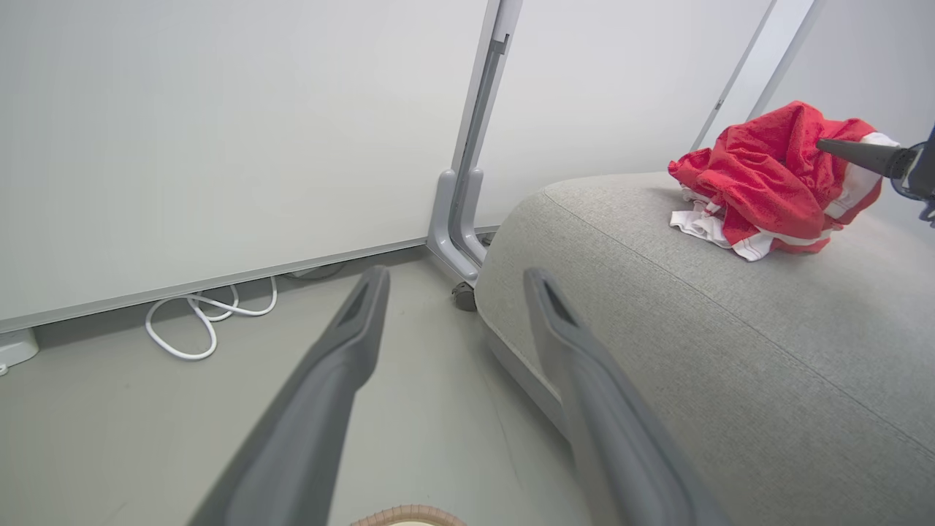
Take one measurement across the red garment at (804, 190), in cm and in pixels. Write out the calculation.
Real size ≈ 14.8 cm
Edges: (747, 122), (838, 229)
Size in the image = sqrt((838 - 747)^2 + (229 - 122)^2) = 140 px
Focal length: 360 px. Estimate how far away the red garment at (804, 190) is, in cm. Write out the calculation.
Distance = focal length * real size / size in the image = 360 * 14.8 / 140 = 38.1 cm
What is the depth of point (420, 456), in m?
0.487
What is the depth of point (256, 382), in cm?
52.1
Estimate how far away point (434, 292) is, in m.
0.785
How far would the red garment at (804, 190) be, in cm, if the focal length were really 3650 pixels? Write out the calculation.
Distance = focal length * real size / size in the image = 3650 * 14.8 / 140 = 385.9 cm
